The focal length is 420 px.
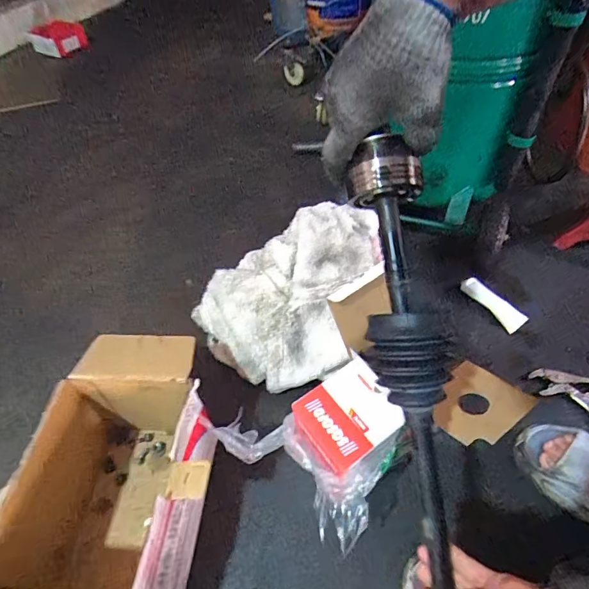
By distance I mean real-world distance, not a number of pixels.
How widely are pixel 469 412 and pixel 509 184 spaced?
64.6 centimetres

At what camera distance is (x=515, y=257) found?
1030 millimetres

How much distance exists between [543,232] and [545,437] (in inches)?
21.68

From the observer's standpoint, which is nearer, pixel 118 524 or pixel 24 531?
pixel 24 531

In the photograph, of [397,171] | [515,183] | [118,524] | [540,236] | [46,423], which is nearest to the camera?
[397,171]

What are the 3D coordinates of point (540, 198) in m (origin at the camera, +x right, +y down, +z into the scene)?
(0.578, -0.226, 0.982)

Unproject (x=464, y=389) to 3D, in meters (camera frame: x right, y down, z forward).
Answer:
(0.214, 0.120, 0.527)

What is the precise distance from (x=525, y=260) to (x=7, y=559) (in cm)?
112.7

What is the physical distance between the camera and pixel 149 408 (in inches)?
28.56

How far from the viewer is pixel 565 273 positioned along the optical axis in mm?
948

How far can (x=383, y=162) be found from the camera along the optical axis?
0.372 metres

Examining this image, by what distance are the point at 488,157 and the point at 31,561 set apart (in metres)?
1.039

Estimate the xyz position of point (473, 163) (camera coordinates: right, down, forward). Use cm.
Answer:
(37.3, -27.3, 87.2)

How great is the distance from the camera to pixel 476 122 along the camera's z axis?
2.616 ft

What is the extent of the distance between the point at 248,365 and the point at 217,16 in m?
1.655

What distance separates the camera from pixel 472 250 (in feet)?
3.310

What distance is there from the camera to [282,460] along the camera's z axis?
72.0 cm

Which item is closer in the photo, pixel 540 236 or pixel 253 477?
pixel 253 477

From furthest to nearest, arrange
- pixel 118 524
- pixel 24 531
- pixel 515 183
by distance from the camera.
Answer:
pixel 515 183 > pixel 118 524 > pixel 24 531

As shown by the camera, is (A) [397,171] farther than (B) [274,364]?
No

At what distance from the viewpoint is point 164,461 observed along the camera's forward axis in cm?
73.5

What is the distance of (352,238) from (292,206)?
1.969 ft

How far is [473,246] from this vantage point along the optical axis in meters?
1.005
